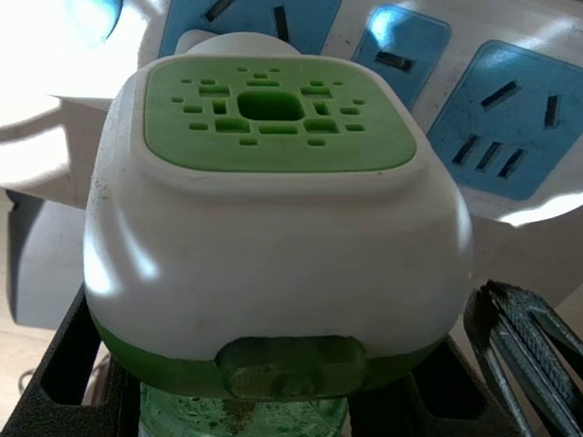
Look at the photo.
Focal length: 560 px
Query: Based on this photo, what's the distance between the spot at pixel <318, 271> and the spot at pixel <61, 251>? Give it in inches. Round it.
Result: The distance is about 33 in.
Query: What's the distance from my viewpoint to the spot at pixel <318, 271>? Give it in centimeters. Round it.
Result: Maybe 7 cm.
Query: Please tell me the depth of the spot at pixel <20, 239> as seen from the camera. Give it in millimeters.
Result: Around 837 mm.
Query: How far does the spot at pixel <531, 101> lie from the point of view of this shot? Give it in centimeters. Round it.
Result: Somewhere near 16 cm.
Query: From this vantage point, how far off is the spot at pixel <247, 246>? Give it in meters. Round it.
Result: Somewhere near 0.07 m.
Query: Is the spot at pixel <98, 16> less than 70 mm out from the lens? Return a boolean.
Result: False
